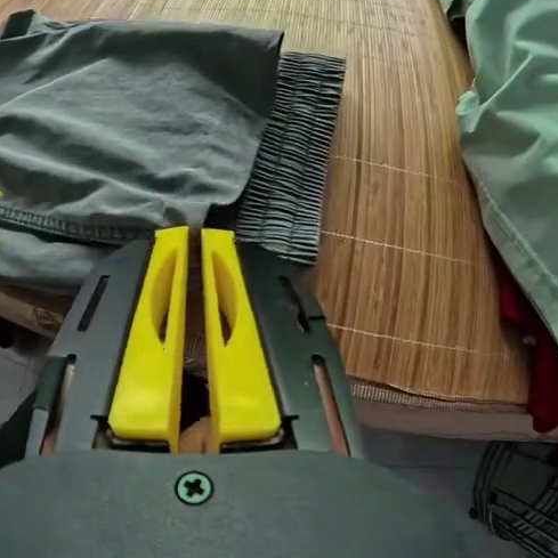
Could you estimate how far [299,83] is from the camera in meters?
0.24

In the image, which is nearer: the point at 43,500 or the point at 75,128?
the point at 43,500

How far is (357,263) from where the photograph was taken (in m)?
0.25

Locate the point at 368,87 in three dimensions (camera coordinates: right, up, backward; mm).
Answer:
(98, 185, -282)

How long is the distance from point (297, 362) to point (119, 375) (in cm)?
4.3

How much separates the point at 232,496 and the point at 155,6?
1.580 ft

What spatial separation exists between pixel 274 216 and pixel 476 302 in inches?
7.12

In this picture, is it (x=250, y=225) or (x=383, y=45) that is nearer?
(x=250, y=225)

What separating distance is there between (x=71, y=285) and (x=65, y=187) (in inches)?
3.19

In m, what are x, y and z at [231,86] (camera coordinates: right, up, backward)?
(-0.032, 0.153, -0.223)

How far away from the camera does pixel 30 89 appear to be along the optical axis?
238 mm

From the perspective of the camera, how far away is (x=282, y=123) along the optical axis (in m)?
0.23

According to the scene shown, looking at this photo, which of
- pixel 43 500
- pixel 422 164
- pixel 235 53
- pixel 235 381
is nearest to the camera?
pixel 43 500

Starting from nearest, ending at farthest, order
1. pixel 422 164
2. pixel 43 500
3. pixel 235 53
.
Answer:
pixel 43 500, pixel 235 53, pixel 422 164

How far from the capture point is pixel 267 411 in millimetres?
67

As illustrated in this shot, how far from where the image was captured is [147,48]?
222mm

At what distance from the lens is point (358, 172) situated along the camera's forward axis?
10.30 inches

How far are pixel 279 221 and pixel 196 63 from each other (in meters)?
0.15

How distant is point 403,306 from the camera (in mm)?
241

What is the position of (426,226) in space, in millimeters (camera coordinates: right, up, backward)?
(124, 40, -255)

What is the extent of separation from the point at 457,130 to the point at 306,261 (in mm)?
221

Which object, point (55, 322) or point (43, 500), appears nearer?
point (43, 500)

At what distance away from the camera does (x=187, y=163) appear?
21.6 cm
